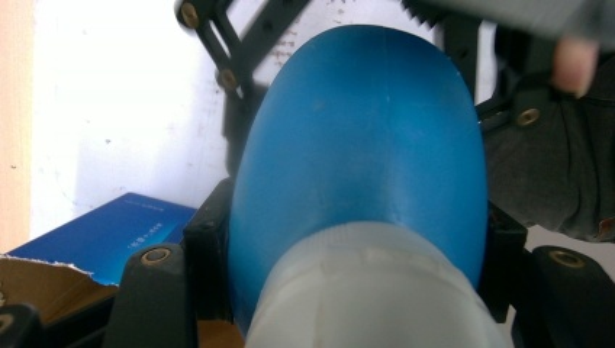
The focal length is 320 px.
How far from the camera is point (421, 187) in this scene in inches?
2.54

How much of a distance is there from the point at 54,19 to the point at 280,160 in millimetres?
417

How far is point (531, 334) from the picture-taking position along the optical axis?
0.063 meters

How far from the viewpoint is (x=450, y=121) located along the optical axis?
0.071 meters

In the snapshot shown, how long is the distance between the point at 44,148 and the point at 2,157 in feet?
0.255

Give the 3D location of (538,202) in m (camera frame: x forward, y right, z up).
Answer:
(0.424, 0.313, -0.038)

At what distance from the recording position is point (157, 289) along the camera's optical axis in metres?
0.060

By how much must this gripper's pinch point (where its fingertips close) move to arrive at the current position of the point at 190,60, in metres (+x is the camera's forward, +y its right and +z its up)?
(0.233, -0.139, 0.134)

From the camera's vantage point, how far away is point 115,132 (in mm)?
373

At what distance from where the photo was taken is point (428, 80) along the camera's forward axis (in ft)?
0.236

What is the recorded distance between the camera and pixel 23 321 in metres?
0.055

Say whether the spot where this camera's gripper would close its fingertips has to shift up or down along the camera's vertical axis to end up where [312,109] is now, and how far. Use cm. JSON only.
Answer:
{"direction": "up", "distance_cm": 2.2}

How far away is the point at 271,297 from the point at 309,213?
19mm

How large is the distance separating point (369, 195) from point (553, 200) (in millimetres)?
479

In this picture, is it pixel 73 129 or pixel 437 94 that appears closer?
pixel 437 94

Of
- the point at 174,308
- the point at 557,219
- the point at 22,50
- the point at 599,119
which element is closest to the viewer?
the point at 174,308

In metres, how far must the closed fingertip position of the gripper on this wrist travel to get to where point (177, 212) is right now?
0.308

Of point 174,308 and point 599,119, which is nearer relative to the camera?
point 174,308

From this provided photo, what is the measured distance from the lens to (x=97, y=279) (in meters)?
0.239

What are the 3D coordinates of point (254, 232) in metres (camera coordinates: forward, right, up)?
(0.070, -0.012, -0.013)

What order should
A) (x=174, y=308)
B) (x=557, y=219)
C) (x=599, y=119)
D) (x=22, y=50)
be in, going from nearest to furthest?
1. (x=174, y=308)
2. (x=22, y=50)
3. (x=599, y=119)
4. (x=557, y=219)

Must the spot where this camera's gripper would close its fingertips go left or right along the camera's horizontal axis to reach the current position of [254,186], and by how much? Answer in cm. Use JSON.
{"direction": "left", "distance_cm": 2.2}

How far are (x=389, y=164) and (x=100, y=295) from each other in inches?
15.79

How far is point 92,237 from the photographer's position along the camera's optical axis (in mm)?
285

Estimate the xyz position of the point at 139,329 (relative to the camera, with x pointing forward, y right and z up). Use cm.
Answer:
(5.0, -2.7, -2.5)

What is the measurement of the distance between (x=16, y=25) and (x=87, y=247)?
277 millimetres

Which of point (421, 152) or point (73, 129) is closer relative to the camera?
point (421, 152)
